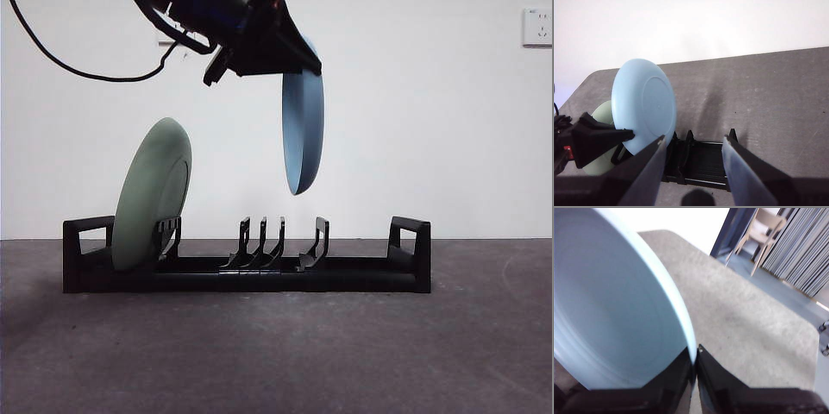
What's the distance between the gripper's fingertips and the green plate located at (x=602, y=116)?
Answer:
approx 382mm
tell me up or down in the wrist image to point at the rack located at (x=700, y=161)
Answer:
The answer is down.
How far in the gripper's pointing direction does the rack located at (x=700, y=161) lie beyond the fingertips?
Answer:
297mm along the approach axis.
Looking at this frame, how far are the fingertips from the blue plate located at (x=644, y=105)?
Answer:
226mm in a straight line.
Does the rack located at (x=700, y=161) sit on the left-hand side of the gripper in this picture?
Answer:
Nope
